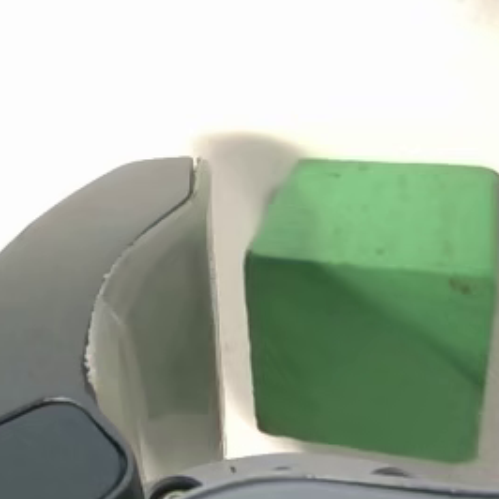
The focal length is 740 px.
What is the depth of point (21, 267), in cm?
9.2
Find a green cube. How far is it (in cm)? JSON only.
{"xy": [372, 254], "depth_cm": 11.3}
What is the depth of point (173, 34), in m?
0.15
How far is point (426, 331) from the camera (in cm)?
11.2
